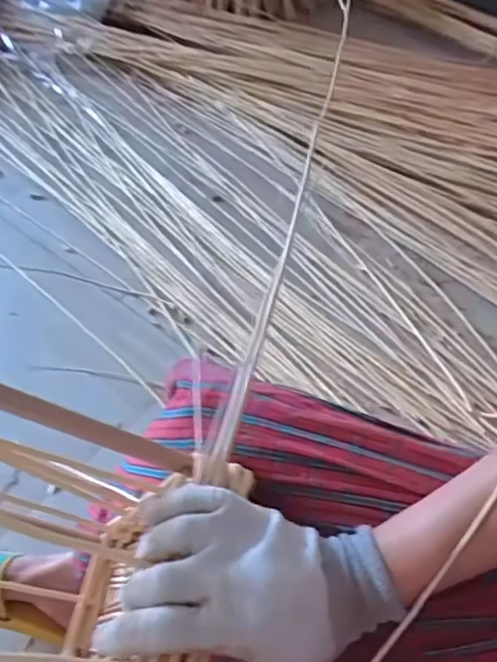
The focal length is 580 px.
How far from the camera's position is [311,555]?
326 millimetres

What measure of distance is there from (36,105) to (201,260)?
22.10 inches

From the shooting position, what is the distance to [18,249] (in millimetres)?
1175

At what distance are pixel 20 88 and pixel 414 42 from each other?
34.58 inches

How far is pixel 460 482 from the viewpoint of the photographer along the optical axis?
0.343 meters

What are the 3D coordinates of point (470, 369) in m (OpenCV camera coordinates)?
(0.361, 0.061, 0.908)

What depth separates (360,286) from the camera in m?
1.056

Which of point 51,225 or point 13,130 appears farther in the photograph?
point 13,130

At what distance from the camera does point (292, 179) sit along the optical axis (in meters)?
1.229

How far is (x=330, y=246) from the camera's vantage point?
1.114m

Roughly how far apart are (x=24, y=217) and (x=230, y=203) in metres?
0.377

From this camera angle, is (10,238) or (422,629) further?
(10,238)

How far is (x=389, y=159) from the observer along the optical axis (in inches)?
47.16

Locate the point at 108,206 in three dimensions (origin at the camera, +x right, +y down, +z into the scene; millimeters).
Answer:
(-250, -221, 1237)

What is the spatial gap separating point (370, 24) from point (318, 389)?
40.41 inches

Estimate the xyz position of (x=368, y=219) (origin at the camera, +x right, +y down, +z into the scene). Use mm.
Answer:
(236, -207, 1153)

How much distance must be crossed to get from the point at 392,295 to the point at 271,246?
24.4 centimetres

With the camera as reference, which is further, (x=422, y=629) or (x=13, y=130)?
(x=13, y=130)

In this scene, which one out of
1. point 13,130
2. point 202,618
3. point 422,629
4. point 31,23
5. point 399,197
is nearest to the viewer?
point 202,618

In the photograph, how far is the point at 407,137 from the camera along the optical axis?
1197mm

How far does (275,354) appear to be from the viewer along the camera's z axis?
0.965 m

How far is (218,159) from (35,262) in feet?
1.338

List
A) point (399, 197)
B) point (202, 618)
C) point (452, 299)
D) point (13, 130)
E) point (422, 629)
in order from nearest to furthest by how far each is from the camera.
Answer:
point (202, 618) < point (422, 629) < point (452, 299) < point (399, 197) < point (13, 130)
